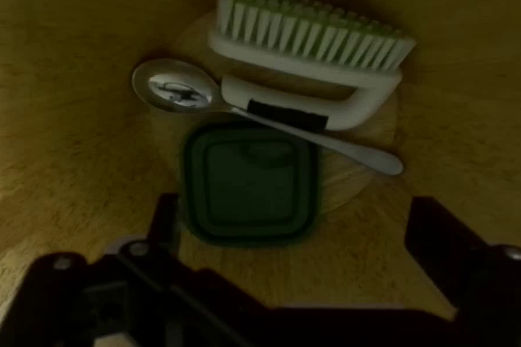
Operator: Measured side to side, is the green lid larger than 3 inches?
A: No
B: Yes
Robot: B: Yes
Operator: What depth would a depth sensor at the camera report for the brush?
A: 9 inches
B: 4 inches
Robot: A: 9 inches
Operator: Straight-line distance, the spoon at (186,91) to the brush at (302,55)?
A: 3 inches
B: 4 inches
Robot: A: 3 inches
